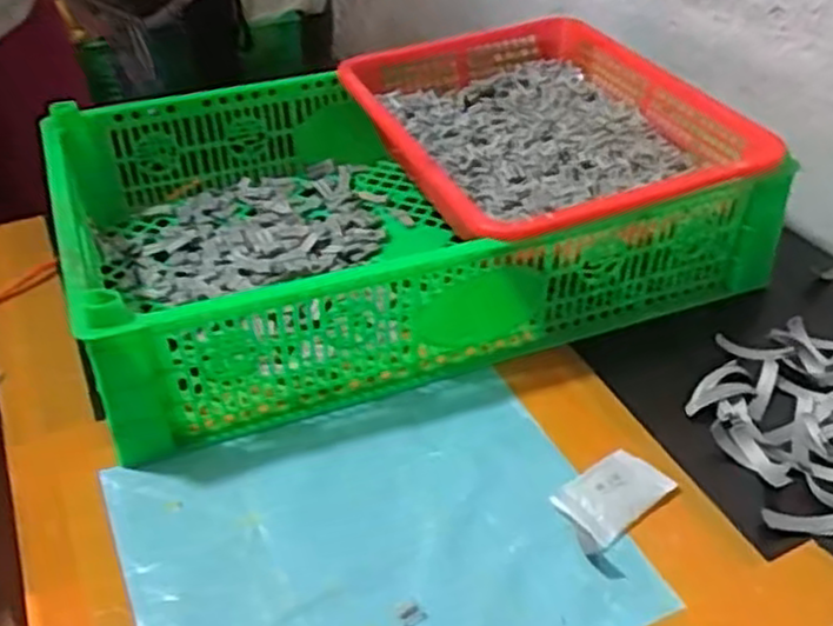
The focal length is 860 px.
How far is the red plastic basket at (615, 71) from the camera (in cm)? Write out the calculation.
Edge pixels: (338, 68), (785, 154)
Actual span ~ 34.8 cm
Span in pixels = sqrt((785 - 338)**2 + (154 - 68)**2) = 455 px
Depth = focal length * actual span / span in pixels = 860 * 34.8 / 455 = 65.8 cm
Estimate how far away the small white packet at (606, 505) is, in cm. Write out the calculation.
Edge pixels: (576, 525), (647, 462)
Actual span ~ 5.2 cm
Span in pixels = sqrt((647 - 576)**2 + (525 - 462)**2) = 95 px
Depth = focal length * actual span / span in pixels = 860 * 5.2 / 95 = 47.1 cm
